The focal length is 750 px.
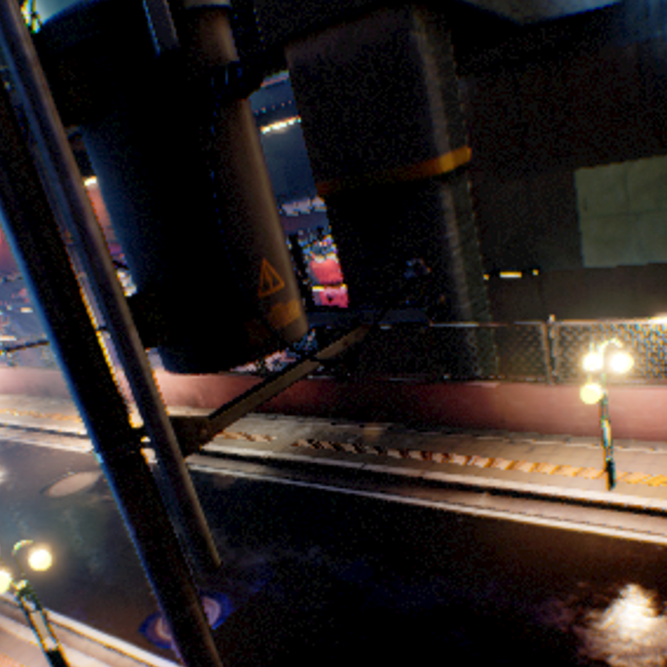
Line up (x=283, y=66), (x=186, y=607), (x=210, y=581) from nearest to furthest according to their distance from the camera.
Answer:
(x=186, y=607) → (x=210, y=581) → (x=283, y=66)

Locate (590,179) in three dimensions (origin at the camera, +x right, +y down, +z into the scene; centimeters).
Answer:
(762, -435, 2370)

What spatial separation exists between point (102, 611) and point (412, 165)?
10.5 meters

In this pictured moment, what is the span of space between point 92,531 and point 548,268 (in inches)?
665

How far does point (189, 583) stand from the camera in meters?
3.57

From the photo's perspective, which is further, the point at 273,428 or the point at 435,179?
the point at 273,428

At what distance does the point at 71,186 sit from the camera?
3.07 metres

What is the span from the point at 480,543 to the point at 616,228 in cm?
1487

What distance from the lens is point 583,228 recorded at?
24306mm

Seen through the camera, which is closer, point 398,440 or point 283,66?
point 398,440

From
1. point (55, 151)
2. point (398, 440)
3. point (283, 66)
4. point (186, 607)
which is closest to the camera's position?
point (55, 151)

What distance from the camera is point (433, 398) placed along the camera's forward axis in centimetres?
1563

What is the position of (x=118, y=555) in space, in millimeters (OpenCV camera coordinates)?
(-4249, 4419, 14176)

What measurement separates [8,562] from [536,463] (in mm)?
10884

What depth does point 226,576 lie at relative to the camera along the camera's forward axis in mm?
12519

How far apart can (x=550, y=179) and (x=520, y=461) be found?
13282 mm

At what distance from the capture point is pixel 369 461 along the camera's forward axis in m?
15.1

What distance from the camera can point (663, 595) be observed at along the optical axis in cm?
962

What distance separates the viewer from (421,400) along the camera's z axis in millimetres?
15844

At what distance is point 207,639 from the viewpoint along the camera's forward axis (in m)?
3.64

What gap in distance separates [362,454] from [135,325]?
12.6 metres

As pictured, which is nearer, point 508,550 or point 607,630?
point 607,630

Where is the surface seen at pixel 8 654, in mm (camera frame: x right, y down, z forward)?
(-5310, 5239, 11398)
